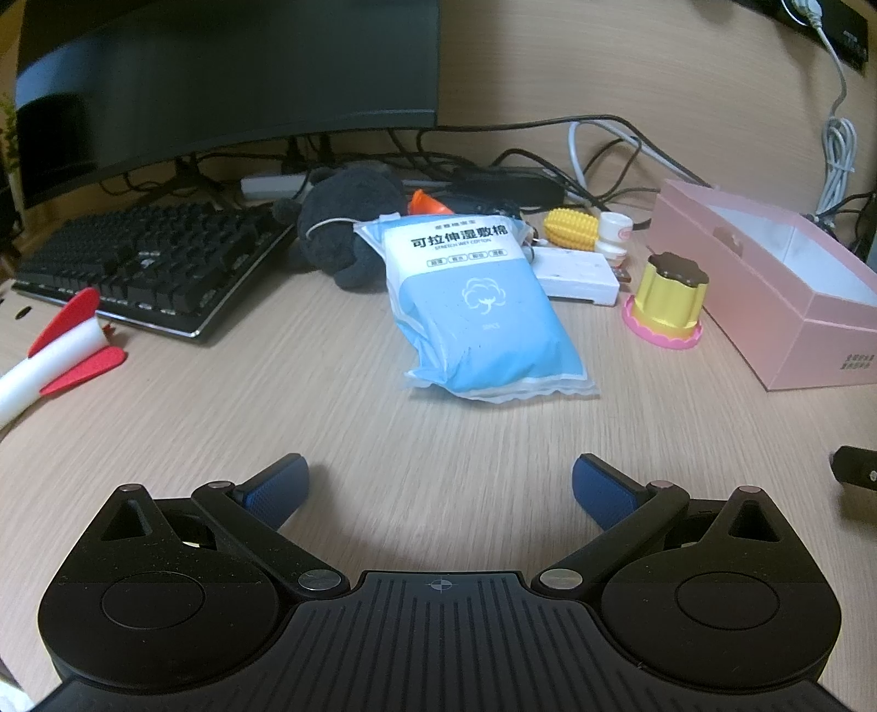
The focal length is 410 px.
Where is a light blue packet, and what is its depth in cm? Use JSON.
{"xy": [488, 337], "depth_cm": 16.9}
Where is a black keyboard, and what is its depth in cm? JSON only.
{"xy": [165, 268], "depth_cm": 23.0}
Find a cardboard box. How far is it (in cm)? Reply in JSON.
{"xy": [790, 295], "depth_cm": 16.6}
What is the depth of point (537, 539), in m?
0.13
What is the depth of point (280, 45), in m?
0.27
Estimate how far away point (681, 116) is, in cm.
33.6
